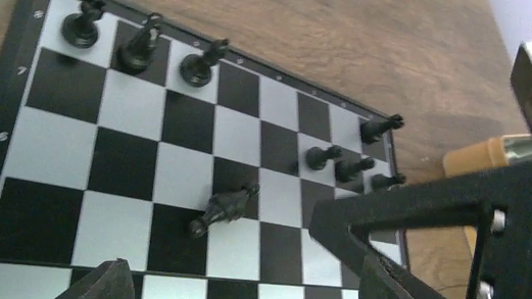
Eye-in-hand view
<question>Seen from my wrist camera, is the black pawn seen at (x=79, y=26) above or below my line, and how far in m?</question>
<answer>0.040 m up</answer>
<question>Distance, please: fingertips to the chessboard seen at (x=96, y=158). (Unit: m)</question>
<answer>0.114 m</answer>
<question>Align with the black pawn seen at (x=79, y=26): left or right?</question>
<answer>Left</answer>
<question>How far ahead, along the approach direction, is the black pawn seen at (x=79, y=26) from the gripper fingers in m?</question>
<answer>0.122 m</answer>
